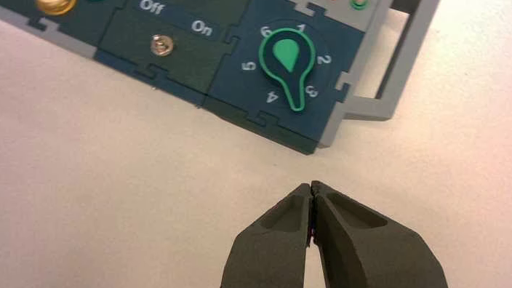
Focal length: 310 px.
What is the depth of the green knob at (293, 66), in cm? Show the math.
True size ≈ 3.7 cm
Edges: (275, 80), (315, 51)
Size in pixels = √((315 - 275)² + (80 - 51)²) = 49 px
Depth = focal length × true size / size in pixels = 310 × 3.7 / 49 = 23.4 cm
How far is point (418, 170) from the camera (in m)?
0.327
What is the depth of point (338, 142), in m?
0.330
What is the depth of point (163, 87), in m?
0.248
